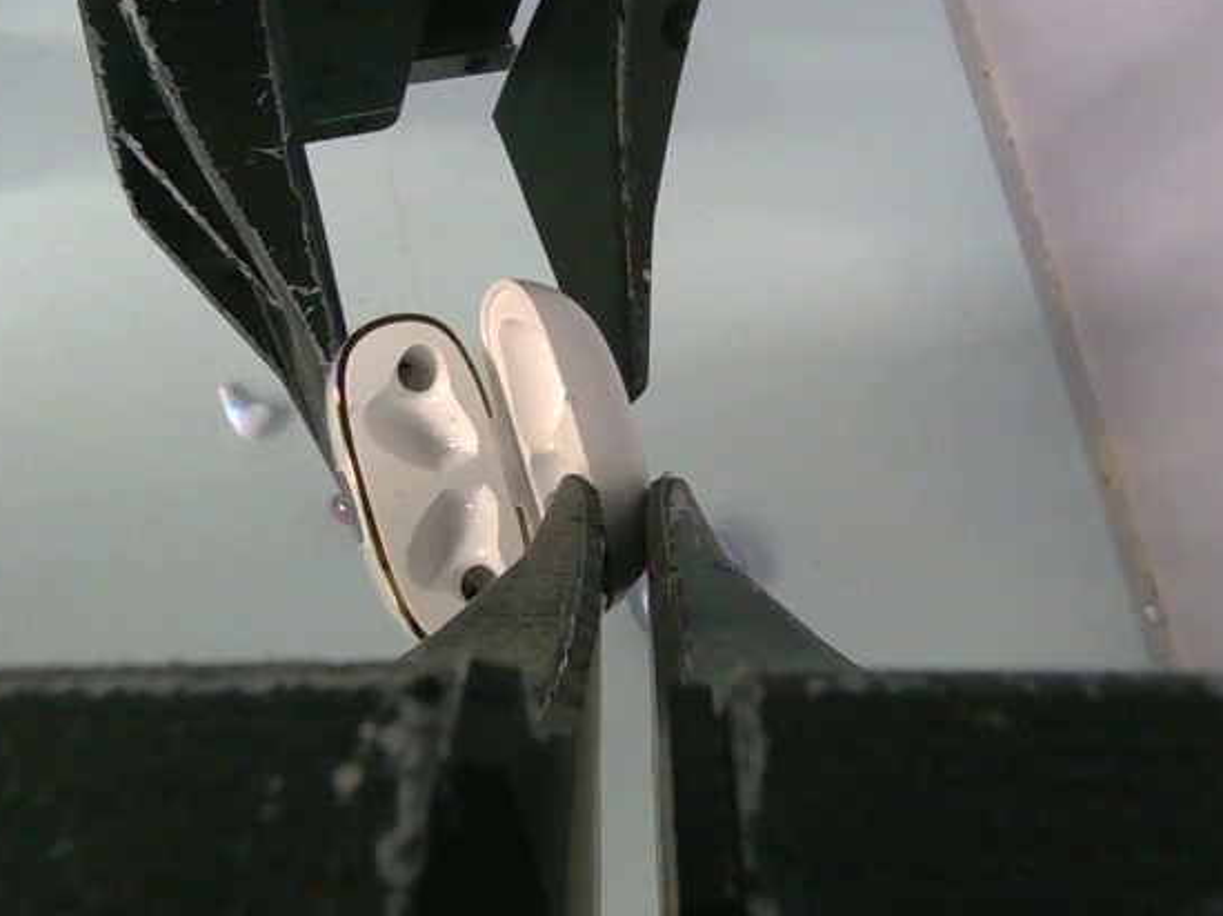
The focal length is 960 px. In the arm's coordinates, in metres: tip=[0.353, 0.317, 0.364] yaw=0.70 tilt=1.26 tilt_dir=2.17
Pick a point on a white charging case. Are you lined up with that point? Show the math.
White charging case: pixel (456, 450)
Where the gripper would land if lowered vertically: (426, 662)
Offset right in the picture ~ -0.026 m, ignoring height (the point only appears right of the landing spot because of the viewpoint)
Offset up in the picture ~ 0.008 m
Picture right, in the arm's axes = (cos(yaw), sin(yaw)) = (cos(0.70), sin(0.70)) = (0.765, 0.644)
Picture up, in the arm's axes = (-sin(yaw), cos(yaw)) = (-0.644, 0.765)
Move = offset right * picture right + offset up * picture up = -0.026 * (0.765, 0.644) + 0.008 * (-0.644, 0.765) = (-0.025, -0.011) m
Goal = tip + move = (0.353, 0.317) + (-0.025, -0.011) = (0.328, 0.306) m
Distance to move = sqrt((-0.025)**2 + (-0.011)**2) = 0.027 m
Lined up (within 0.02 m)? 0.027 >= 0.02, so no
